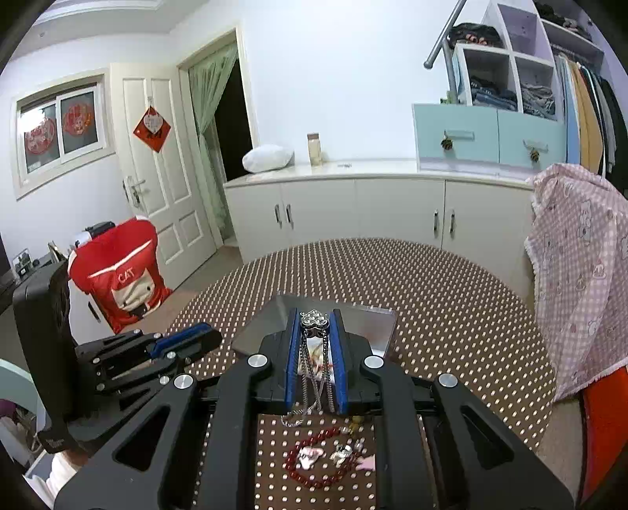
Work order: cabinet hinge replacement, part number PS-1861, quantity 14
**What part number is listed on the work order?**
The part number listed is PS-1861.

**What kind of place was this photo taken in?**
A room in a home

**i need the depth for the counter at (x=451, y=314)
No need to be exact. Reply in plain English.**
29 centimetres.

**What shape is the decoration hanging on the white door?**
It is a diamond shape, like a square standing on one corner.

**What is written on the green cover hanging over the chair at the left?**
The cover is red, and it says CAT.

